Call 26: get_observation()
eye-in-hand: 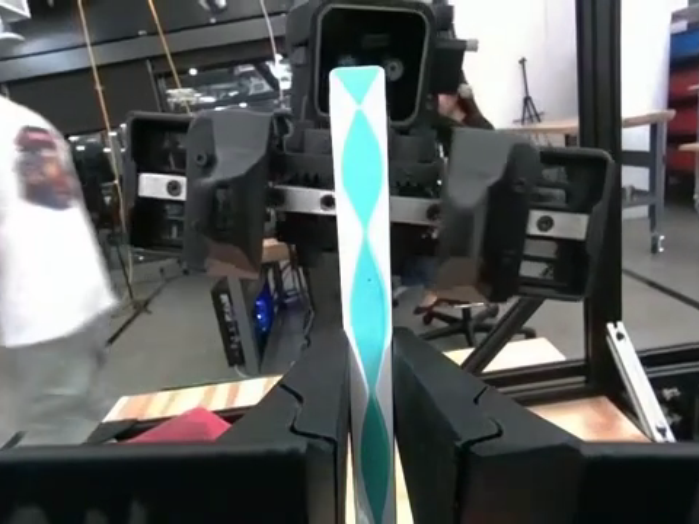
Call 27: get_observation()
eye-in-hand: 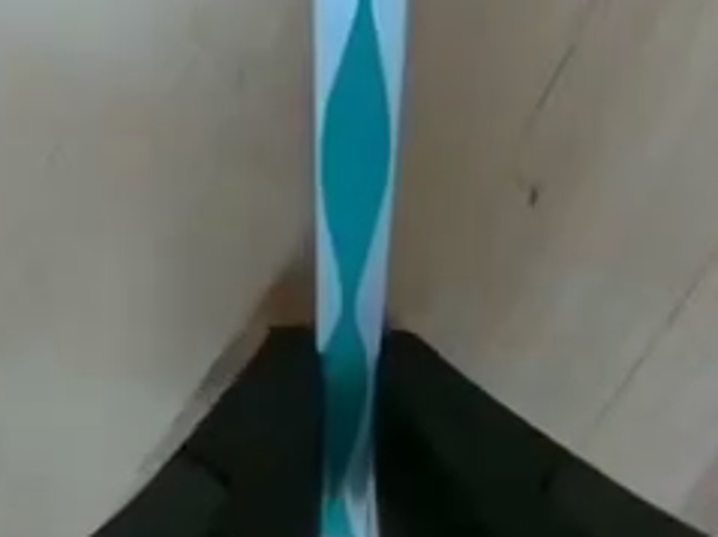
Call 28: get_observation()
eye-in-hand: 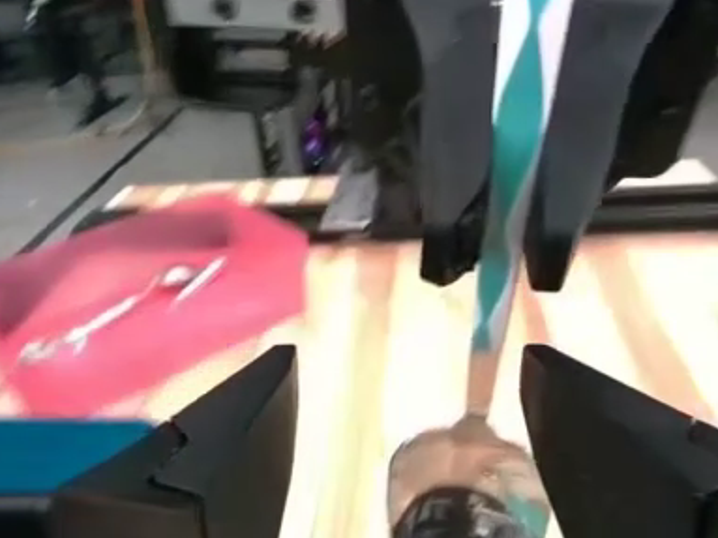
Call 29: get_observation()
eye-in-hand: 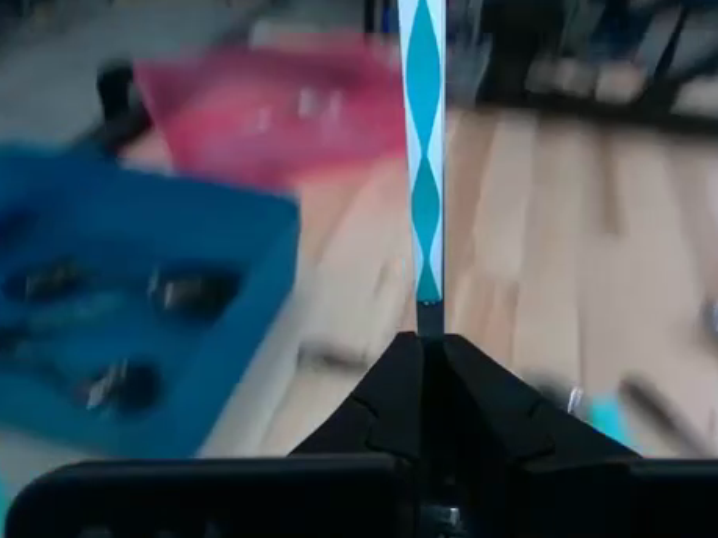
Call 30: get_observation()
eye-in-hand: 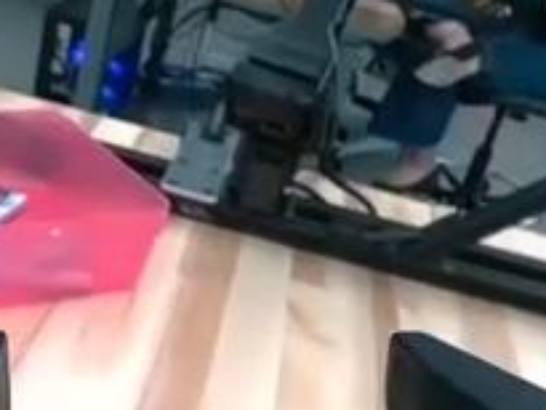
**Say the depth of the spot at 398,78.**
94.2 in

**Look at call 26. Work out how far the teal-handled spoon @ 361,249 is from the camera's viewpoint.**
3.6 in

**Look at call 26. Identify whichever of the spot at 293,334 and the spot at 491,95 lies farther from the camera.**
The spot at 491,95

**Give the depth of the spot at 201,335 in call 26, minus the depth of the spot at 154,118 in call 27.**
123.1 in

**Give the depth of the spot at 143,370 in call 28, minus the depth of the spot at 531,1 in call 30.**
-75.6 in

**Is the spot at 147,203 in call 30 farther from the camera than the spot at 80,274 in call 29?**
Yep

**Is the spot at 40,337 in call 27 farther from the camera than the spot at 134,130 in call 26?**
Nope

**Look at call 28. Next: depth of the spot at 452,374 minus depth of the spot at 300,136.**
-68.1 in

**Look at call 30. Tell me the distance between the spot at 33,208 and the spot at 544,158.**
112.2 in

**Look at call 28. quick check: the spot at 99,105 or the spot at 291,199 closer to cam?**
The spot at 291,199

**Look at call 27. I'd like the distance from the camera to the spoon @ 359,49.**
3.7 in

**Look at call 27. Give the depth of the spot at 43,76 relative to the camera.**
3.8 in

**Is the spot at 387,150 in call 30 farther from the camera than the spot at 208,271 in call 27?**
Yep

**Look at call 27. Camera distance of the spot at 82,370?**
4.3 in

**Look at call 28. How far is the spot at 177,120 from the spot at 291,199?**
142.2 in

